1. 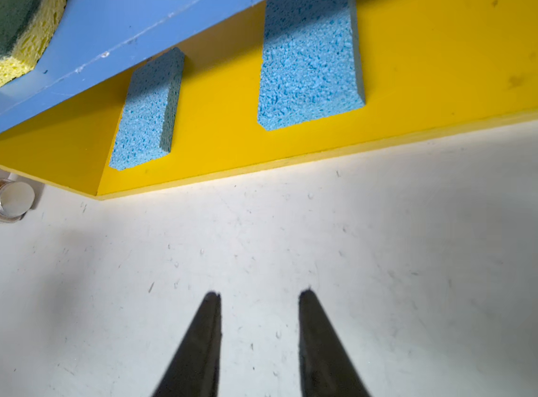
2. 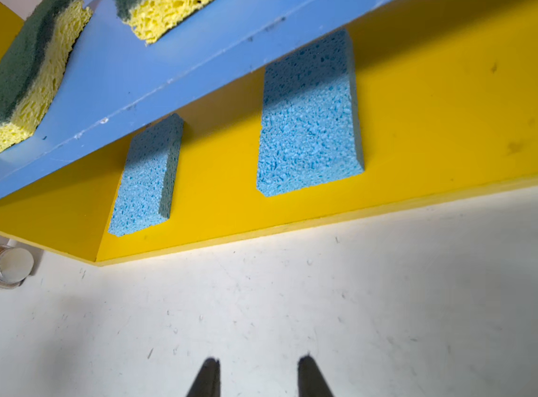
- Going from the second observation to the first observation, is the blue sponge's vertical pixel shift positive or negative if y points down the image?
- negative
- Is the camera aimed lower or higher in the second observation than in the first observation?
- higher
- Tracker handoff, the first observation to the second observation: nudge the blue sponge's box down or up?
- down
